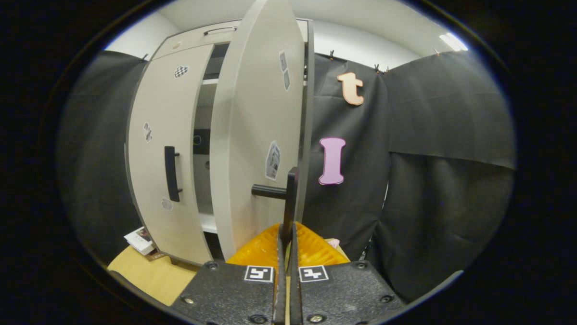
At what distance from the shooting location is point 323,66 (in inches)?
33.11

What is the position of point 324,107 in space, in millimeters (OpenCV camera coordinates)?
(212, -366, 835)

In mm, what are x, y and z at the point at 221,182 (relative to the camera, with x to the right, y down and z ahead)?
(-45, 15, 95)

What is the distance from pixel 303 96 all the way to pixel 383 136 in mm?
861

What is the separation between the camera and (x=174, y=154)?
0.889ft

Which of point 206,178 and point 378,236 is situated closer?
point 206,178

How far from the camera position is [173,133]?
293mm

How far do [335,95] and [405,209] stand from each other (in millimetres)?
953

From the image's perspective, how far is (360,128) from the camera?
0.875 metres

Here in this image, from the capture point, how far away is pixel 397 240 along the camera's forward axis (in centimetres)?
75.1

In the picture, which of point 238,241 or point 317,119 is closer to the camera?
point 238,241

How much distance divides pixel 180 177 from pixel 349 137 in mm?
872

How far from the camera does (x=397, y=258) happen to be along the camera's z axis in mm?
681

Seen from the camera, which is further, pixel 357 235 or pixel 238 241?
pixel 357 235

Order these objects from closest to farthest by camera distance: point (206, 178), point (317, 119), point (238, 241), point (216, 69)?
point (238, 241), point (216, 69), point (206, 178), point (317, 119)

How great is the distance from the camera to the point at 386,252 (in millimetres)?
807

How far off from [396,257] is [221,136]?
1287 millimetres

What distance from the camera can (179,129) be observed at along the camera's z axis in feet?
0.966

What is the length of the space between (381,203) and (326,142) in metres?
0.671

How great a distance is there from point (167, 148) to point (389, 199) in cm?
123.4

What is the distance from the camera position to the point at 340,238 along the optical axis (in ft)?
3.119

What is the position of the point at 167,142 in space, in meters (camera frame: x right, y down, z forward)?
(-0.300, -0.057, 0.294)

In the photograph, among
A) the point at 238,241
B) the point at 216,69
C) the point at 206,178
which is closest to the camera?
the point at 238,241
